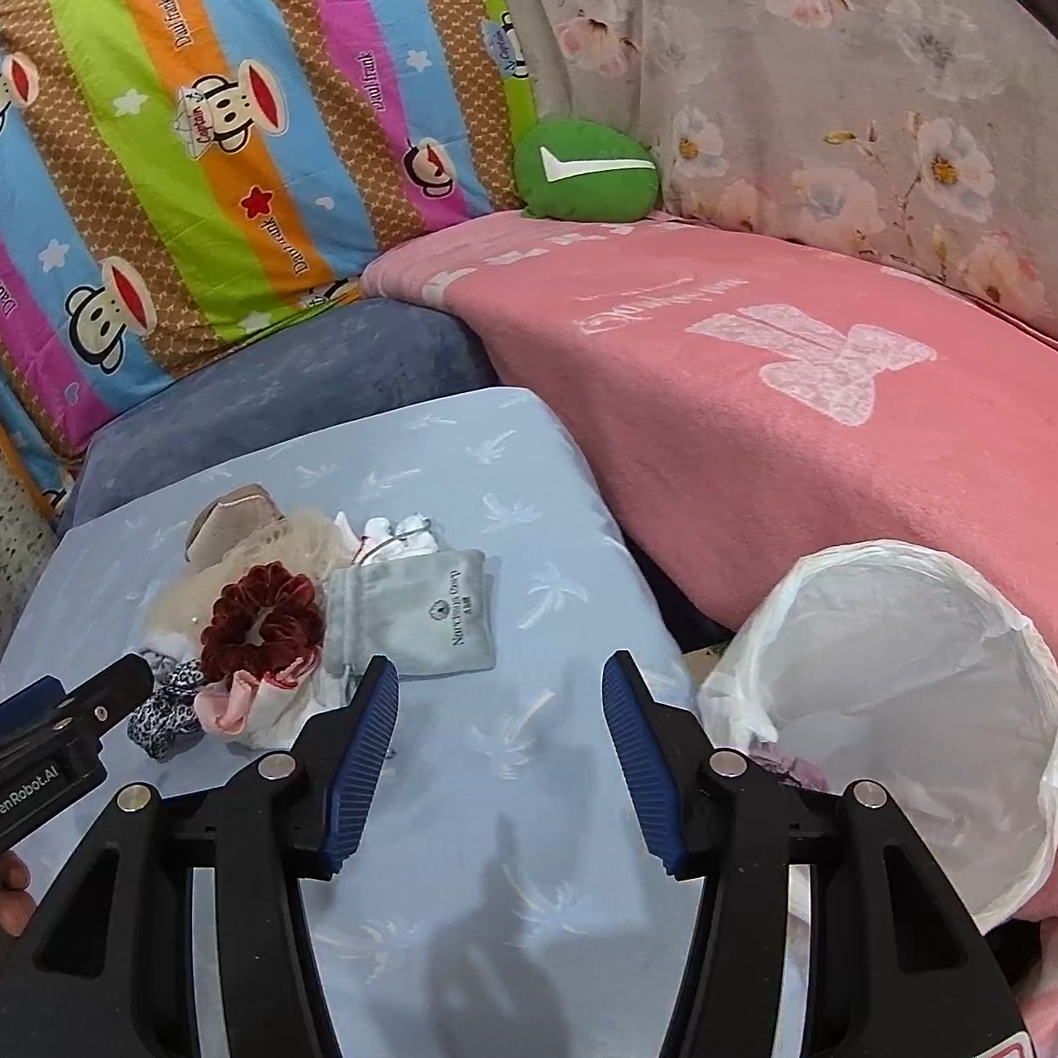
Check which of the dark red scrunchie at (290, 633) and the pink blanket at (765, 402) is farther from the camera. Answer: The pink blanket.
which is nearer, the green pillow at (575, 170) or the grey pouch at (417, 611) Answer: Going with the grey pouch.
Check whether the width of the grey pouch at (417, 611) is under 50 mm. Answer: Nope
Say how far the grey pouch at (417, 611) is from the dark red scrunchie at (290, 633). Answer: About 3 in.
